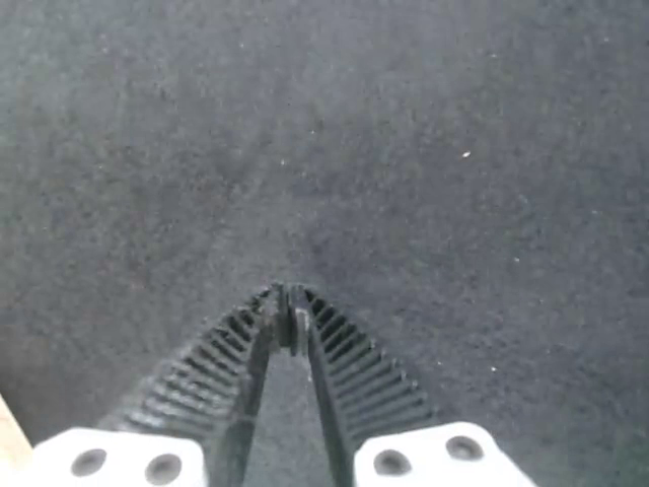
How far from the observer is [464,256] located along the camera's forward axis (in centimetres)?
12.8

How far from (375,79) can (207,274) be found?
0.241ft

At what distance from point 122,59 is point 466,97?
95 mm

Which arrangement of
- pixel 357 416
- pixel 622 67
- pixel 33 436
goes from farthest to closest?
pixel 33 436 → pixel 622 67 → pixel 357 416

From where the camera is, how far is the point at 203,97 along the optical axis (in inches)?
5.07

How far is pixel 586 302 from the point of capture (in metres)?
0.13

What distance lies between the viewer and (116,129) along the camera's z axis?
0.13m

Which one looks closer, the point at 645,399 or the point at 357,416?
the point at 357,416

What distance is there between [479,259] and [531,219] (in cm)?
1.7

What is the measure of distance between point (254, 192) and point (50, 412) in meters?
0.10

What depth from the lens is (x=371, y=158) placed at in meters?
0.13

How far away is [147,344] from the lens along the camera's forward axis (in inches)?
5.69

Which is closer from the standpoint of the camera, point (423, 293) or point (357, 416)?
point (357, 416)

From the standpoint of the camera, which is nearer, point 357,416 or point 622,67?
point 357,416

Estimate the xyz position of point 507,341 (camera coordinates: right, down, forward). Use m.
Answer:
(0.053, 0.030, 0.131)

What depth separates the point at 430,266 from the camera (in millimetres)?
130

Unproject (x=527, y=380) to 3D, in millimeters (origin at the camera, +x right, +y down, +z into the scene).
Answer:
(60, 41, 132)

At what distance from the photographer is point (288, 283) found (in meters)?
0.14

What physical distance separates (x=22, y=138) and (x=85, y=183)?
0.02 m

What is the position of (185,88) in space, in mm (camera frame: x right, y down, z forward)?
(-37, -41, 129)

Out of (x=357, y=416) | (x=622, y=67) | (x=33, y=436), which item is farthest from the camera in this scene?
(x=33, y=436)

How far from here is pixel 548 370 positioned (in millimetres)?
131
